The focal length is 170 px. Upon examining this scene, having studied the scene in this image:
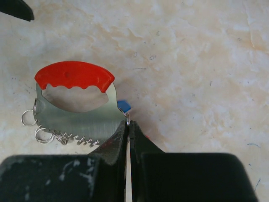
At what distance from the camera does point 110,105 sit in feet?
0.513

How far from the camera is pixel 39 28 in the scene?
23.8 cm

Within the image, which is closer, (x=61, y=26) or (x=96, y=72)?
(x=96, y=72)

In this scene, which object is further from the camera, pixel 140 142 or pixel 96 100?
pixel 96 100

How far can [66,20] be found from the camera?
0.240 m

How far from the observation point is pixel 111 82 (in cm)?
15.1

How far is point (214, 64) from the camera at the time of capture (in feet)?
0.783

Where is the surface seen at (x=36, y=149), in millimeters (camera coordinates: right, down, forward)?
(-131, 64, 219)

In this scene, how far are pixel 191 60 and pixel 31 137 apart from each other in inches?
9.77

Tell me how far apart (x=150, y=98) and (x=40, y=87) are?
0.456 feet

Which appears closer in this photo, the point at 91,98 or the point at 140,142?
the point at 140,142

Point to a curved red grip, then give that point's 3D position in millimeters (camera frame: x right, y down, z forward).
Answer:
(73, 75), at (-60, -26, 161)

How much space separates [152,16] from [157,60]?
0.069 m

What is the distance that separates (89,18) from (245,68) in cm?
24.0

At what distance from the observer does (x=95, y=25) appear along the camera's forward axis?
240mm

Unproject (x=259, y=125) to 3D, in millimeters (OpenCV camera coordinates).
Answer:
(178, 33, 231)

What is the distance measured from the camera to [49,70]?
169 millimetres

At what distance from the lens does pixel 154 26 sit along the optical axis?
243 millimetres
